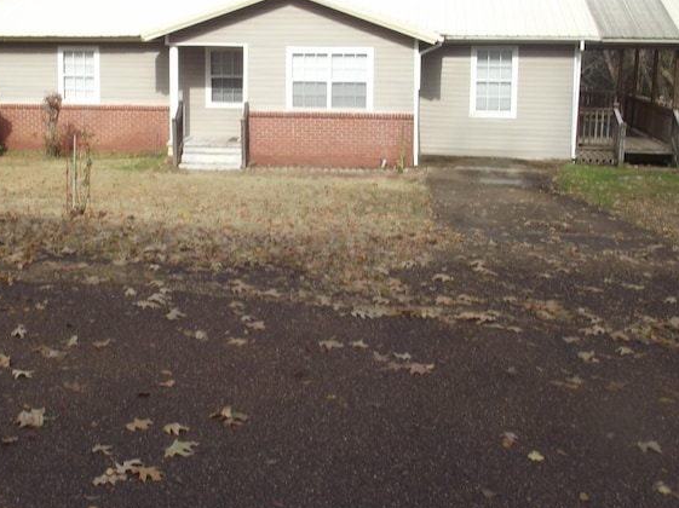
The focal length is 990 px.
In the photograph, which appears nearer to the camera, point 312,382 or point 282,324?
point 312,382

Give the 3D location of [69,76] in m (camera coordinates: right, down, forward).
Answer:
(-6.21, -4.08, 22.11)

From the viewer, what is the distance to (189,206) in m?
13.8

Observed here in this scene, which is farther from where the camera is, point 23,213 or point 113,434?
point 23,213

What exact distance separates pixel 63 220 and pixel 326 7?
33.0 feet

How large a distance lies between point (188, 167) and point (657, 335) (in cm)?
1362

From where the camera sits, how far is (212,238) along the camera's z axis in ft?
33.8

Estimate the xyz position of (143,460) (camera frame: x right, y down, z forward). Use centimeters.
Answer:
(-89, 94, 450)

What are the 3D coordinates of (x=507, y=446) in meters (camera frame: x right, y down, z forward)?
(0.80, 0.93, 4.97)

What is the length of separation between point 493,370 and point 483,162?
15.5 m

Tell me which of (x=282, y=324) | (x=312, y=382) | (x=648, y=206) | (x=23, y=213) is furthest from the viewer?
(x=648, y=206)

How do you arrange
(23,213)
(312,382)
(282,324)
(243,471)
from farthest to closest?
1. (23,213)
2. (282,324)
3. (312,382)
4. (243,471)

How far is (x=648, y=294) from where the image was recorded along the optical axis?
8650 mm

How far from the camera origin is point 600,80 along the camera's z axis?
39968mm

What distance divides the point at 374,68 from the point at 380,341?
1390cm

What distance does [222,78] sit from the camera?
21148mm

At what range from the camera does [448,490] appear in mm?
4425

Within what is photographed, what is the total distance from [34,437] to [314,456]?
1324 mm

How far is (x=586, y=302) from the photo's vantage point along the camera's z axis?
323 inches

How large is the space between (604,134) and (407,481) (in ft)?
66.4

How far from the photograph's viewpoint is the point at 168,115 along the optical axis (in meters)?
22.2

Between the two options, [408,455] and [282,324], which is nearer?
[408,455]

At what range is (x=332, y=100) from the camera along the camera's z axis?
789 inches
